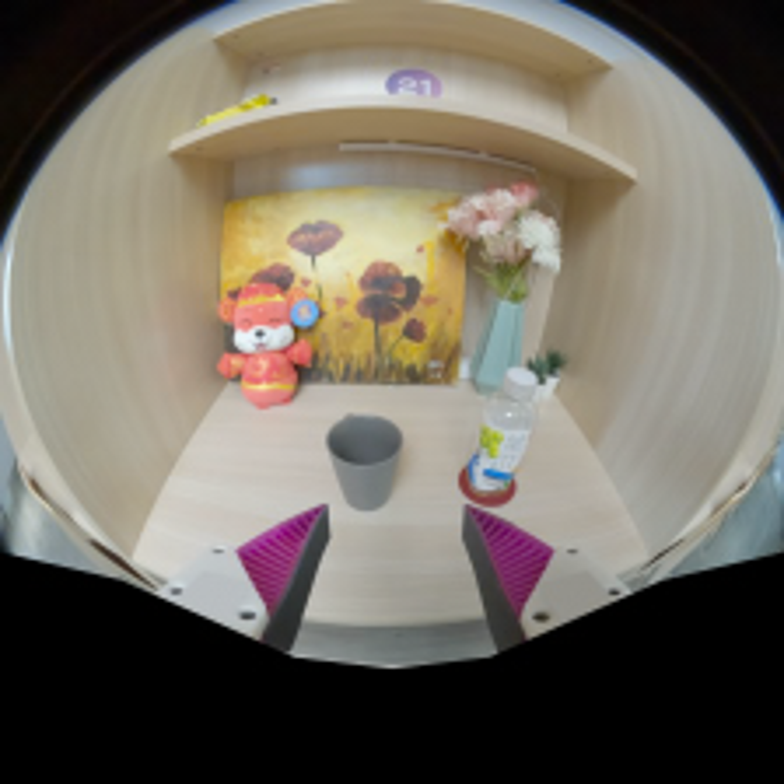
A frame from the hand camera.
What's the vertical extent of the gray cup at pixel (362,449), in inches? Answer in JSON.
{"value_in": 4.2}
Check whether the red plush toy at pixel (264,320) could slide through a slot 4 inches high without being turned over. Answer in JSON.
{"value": false}
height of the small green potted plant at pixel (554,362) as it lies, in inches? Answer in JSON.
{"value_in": 4.1}
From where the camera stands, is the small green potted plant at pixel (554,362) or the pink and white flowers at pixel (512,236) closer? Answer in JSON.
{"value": "pink and white flowers"}
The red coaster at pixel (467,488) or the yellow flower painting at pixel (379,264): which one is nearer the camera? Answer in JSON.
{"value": "red coaster"}
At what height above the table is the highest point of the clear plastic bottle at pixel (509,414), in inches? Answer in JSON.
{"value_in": 7.3}
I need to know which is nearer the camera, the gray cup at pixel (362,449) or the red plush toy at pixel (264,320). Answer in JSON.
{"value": "gray cup"}
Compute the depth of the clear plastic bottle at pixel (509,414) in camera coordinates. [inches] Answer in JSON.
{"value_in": 12.7}
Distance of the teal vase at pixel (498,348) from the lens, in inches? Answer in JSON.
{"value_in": 21.6}
